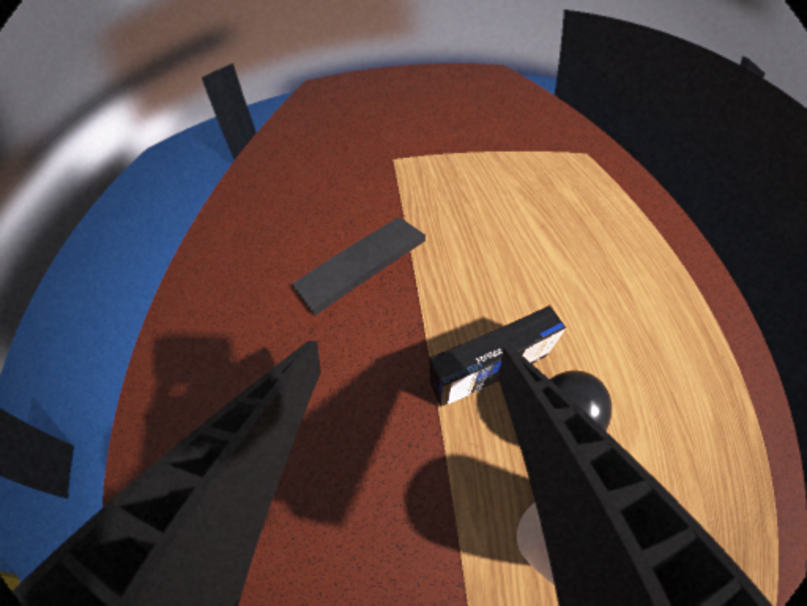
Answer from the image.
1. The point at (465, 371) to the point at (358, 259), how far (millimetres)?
About 124 millimetres
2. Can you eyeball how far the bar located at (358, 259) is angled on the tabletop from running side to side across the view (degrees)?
About 40 degrees
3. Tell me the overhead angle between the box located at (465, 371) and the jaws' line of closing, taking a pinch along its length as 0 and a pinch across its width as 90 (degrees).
About 24 degrees
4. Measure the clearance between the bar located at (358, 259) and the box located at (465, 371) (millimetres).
About 88 millimetres
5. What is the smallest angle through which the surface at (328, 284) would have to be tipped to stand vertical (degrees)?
About 90 degrees
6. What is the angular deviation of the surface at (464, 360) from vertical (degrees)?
About 90 degrees
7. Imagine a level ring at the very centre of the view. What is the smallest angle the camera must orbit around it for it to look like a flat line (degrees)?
About 54 degrees
